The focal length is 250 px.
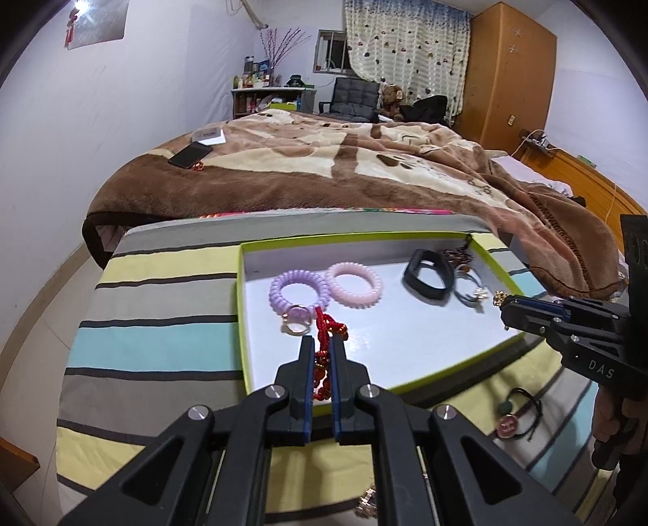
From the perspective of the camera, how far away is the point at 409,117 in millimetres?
1729

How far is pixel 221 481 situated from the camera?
38mm

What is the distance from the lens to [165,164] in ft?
1.771

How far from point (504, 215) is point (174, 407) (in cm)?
86.4

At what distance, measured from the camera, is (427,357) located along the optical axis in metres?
0.182

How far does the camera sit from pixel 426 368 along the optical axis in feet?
0.572

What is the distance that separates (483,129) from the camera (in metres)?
1.324

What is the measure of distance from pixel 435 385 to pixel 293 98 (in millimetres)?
2511

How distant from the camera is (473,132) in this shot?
150.0 centimetres

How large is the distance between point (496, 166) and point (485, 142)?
535 mm

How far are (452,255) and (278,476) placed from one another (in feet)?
0.910

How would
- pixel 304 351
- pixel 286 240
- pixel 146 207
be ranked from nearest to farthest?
pixel 304 351, pixel 286 240, pixel 146 207

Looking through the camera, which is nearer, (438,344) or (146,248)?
(438,344)

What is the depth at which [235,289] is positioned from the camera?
0.218 metres

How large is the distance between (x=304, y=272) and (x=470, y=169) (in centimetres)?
102.5

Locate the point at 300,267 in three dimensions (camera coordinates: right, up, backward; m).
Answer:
(-0.020, 0.010, -0.240)

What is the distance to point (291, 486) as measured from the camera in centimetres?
10.7

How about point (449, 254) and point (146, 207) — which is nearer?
point (449, 254)

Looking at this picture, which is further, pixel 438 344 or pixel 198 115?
pixel 198 115

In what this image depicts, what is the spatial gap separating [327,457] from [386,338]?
0.345 feet

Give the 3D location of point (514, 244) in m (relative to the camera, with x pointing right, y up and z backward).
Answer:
(0.517, 0.088, -0.512)

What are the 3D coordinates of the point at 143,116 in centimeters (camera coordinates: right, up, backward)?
(-108.6, 98.8, -98.6)

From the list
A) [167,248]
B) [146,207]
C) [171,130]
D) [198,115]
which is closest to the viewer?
[167,248]
